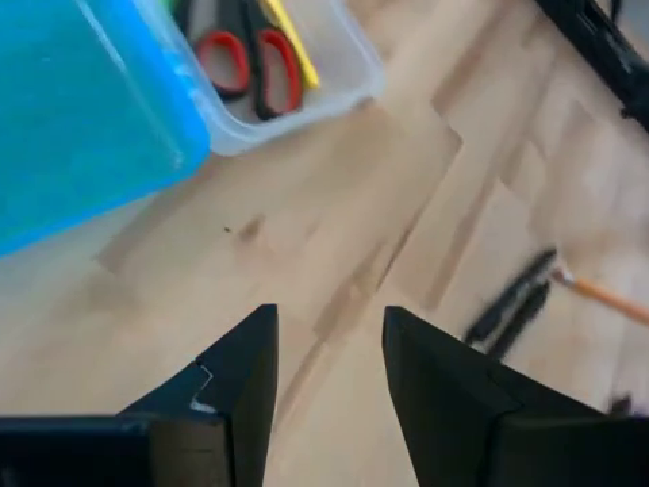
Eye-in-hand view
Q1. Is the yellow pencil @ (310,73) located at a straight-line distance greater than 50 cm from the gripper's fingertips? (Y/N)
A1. N

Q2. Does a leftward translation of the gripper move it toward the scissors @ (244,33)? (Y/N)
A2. Y

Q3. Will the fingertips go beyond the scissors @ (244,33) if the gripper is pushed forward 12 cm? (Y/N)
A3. N

